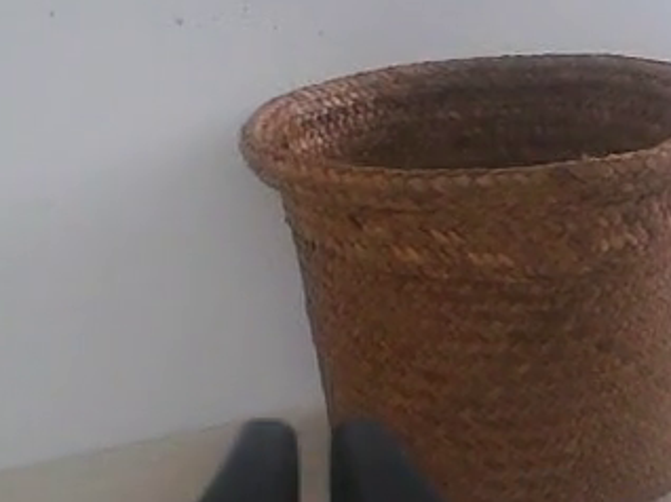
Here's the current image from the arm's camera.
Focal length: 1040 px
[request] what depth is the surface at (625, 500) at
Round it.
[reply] about 58 centimeters
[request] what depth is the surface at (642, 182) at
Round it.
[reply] about 46 centimeters
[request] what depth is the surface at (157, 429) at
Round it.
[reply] about 71 centimeters
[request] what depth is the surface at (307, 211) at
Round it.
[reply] about 53 centimeters
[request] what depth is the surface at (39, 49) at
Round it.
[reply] about 61 centimeters
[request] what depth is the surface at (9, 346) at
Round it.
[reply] about 66 centimeters
